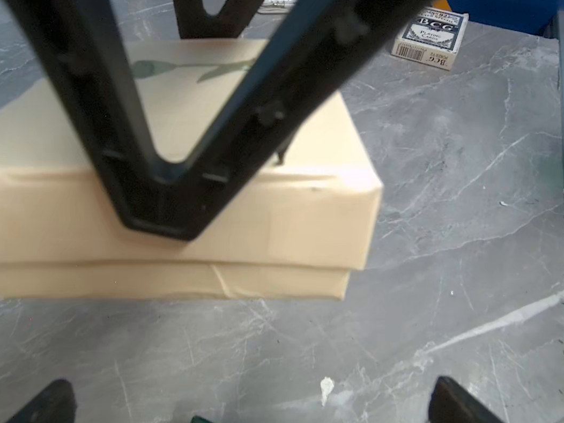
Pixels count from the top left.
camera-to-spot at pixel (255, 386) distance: 8.3 inches
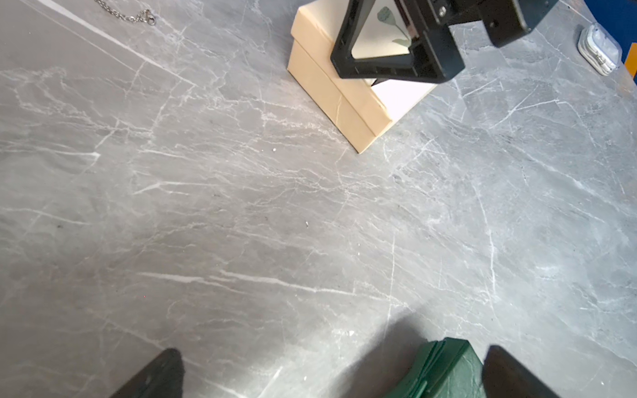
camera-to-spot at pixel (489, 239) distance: 10.0 inches
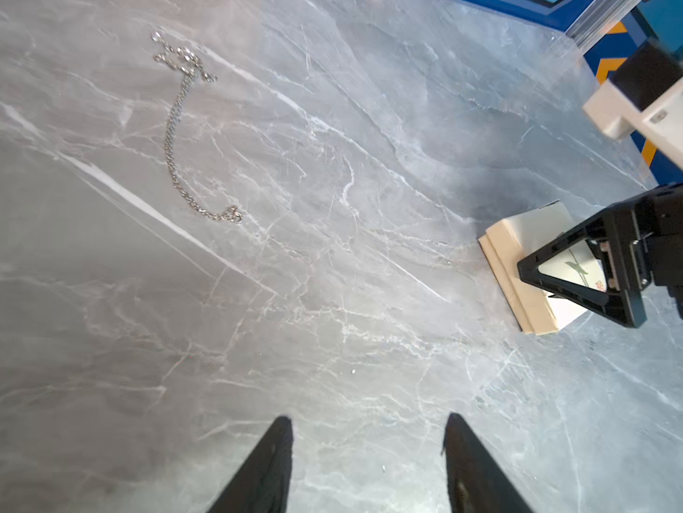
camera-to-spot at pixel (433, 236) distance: 10.0 inches
